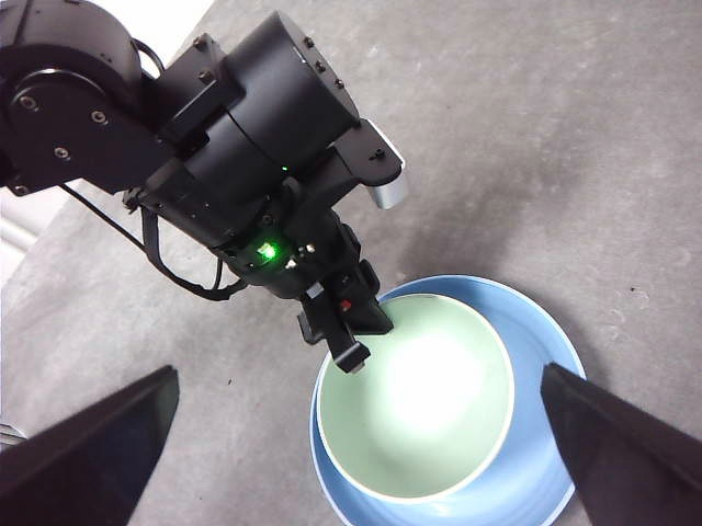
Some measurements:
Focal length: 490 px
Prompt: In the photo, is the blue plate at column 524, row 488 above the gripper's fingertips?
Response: no

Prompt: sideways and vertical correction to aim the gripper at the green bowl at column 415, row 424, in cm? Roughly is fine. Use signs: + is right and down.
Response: (4, 16)

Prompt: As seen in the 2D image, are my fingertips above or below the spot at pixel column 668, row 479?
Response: above

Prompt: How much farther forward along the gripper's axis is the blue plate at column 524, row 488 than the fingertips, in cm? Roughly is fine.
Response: 14

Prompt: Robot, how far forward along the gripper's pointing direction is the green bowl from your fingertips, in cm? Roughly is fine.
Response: 18

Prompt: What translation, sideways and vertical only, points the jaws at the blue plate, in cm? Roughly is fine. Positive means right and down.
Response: (10, 18)

